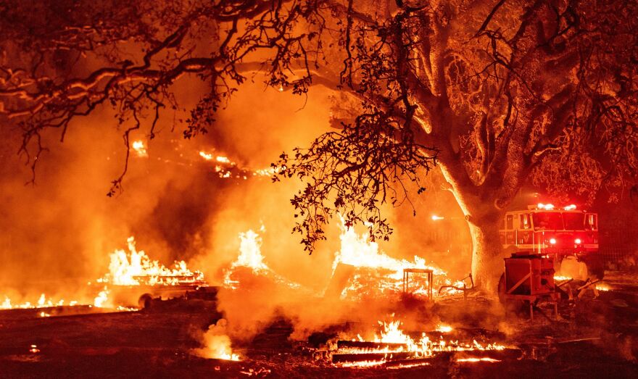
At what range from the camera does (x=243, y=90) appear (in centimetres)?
2688

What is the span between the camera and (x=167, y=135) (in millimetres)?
23984

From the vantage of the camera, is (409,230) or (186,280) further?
(409,230)

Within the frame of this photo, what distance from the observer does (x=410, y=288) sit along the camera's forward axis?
55.4ft

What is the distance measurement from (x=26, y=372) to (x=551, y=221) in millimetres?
16529

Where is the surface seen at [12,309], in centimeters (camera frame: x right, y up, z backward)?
(-750, -293, -1271)

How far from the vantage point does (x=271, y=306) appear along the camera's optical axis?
39.6 feet

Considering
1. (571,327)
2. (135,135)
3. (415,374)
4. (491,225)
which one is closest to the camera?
(415,374)

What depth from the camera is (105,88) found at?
6.70 meters

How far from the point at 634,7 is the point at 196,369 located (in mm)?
9539

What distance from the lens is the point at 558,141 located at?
54.5 ft

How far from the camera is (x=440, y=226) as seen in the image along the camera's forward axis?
25.7 m

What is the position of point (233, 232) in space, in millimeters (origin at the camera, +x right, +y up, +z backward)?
(-3983, -2017, -24062)

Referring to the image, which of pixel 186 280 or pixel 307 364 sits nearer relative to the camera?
pixel 307 364

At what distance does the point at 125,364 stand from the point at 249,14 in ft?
18.1

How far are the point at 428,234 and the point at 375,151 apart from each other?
786 inches

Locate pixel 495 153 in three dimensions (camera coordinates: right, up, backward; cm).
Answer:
(467, 96, -1373)

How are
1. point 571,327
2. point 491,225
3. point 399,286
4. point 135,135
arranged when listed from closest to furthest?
point 571,327 → point 491,225 → point 399,286 → point 135,135

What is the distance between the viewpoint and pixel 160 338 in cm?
1001

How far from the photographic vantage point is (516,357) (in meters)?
9.26

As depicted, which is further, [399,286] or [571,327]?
[399,286]

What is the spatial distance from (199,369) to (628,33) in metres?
8.21

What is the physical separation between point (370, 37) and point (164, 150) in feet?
37.8
